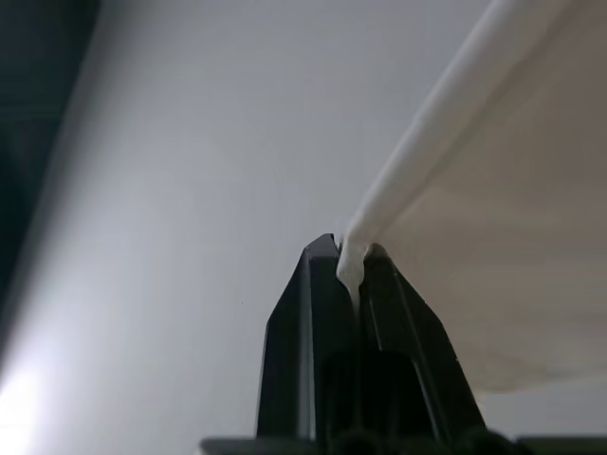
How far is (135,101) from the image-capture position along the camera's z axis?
874mm

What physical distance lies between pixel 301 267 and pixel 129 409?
0.929 m

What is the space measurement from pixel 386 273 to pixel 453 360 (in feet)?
0.064

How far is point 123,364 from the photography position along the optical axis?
0.839m

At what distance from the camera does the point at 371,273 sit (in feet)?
0.243

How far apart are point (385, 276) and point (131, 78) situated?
986mm

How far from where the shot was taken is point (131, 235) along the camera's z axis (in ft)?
2.779

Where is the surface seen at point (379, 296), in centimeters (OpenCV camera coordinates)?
(1.4, 1.3, 7.0)

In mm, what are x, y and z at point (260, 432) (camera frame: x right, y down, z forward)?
(-7, 33, 60)

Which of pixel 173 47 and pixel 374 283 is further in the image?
pixel 173 47

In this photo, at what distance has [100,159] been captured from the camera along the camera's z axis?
924mm

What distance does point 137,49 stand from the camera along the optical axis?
2.893 ft

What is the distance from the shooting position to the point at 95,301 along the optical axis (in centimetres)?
89.9

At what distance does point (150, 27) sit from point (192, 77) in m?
0.195

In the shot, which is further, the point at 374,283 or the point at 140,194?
the point at 140,194

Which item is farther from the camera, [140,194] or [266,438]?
[140,194]

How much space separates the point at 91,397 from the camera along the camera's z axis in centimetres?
89.1

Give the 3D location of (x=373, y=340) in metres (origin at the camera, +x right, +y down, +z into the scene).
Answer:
(0.012, 0.020, 0.065)

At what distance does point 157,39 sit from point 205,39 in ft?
0.451

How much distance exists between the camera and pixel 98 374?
2.895 feet

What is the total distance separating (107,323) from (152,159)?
39.7cm
